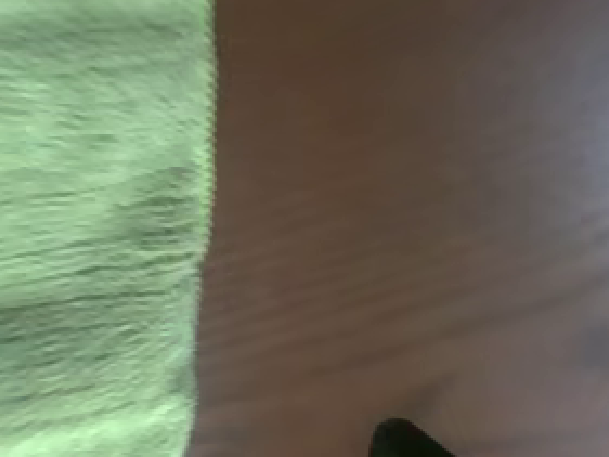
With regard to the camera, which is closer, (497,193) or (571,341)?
(497,193)

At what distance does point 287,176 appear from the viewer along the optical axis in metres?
0.191

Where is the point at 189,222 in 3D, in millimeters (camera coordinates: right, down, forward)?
(-30, -2, 183)

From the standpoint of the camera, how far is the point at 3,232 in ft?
0.540

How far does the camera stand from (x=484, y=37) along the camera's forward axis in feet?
0.640

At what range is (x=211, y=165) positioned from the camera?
17.9cm

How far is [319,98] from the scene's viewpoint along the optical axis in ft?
0.604

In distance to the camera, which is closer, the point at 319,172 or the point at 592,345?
the point at 319,172

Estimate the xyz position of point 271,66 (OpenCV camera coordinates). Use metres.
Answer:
(-0.009, -0.040, 0.175)

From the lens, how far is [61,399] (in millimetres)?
193

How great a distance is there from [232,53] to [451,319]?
0.383 feet

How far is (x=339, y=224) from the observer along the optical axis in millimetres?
204

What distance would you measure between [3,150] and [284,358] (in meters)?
0.107

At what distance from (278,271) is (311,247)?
11 mm

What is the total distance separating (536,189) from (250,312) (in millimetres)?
93

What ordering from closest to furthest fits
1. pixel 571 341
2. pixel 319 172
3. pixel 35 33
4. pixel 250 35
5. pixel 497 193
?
pixel 35 33 < pixel 250 35 < pixel 319 172 < pixel 497 193 < pixel 571 341

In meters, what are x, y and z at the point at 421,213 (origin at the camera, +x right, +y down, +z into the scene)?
(0.032, -0.005, 0.213)

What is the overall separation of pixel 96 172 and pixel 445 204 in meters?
0.103

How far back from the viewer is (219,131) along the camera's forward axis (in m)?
0.178

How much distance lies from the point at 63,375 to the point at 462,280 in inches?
4.90

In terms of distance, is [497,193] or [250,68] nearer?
[250,68]

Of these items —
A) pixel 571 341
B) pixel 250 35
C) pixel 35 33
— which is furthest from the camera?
pixel 571 341

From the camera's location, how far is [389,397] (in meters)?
0.243
